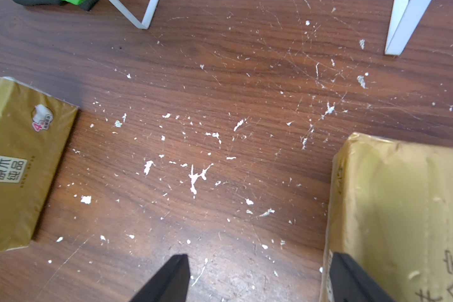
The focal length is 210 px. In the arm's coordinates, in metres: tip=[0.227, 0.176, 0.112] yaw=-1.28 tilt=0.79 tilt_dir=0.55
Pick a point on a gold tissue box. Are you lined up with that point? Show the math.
Gold tissue box: pixel (4, 126)
Spot straight below the gripper: (285, 242)
Error right in the image ≈ -0.263 m
Error up in the image ≈ 0.097 m
Image right, in the arm's axes = (cos(yaw), sin(yaw)) = (cos(-1.28), sin(-1.28)) = (0.287, -0.958)
Image up, in the arm's axes = (-sin(yaw), cos(yaw)) = (0.958, 0.287)
Move = error right × image right + error up × image up = -0.263 × (0.287, -0.958) + 0.097 × (0.958, 0.287) = (0.017, 0.280) m
New position = tip + move = (0.227, 0.176) + (0.017, 0.280) = (0.244, 0.456) m
Length of the move = √(0.017² + 0.280²) = 0.281 m
Lined up (within 0.02 m)? 0.281 ≥ 0.02, so no
